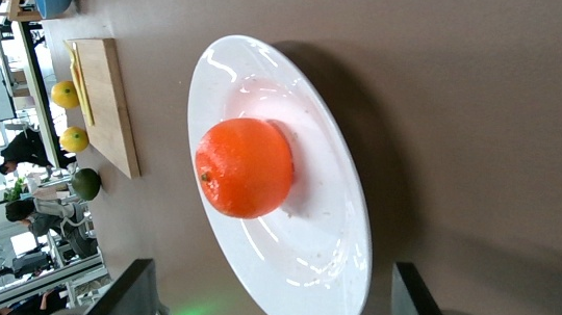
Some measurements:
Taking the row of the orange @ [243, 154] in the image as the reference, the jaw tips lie below it.
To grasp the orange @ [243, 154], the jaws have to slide left.
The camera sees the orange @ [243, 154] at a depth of 27 cm.
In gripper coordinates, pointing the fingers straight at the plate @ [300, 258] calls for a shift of 1 cm right and 6 cm down.
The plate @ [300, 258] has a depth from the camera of 32 cm.
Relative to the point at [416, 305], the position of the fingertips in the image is higher.
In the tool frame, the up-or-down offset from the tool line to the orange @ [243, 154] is 3 cm up.
